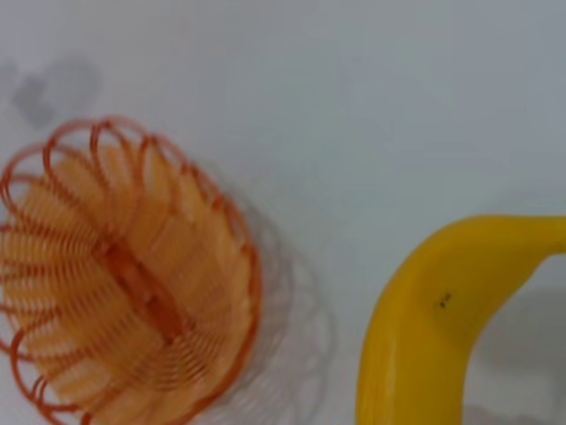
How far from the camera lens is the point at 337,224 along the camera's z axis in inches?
11.36

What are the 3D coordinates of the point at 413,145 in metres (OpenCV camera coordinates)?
(0.069, -0.038, 0.298)

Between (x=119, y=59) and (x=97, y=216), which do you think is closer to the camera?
(x=97, y=216)

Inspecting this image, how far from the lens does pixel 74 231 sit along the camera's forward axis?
31.3 centimetres

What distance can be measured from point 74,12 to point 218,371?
0.311 metres

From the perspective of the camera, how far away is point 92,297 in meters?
0.294

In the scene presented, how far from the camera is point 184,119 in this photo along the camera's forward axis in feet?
1.134

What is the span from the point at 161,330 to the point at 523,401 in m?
0.174

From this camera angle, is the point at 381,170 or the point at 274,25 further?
the point at 274,25

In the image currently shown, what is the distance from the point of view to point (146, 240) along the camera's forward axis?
0.306 meters

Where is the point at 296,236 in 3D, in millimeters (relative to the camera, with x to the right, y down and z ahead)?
(4, 13, 291)

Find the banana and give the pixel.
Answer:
[433, 328]

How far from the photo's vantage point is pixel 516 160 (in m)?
0.280

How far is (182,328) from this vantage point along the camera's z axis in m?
0.278

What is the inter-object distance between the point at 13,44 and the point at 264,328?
1.025 ft

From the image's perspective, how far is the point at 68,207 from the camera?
1.034ft

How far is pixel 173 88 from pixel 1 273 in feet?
0.510

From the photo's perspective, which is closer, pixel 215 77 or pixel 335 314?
pixel 335 314
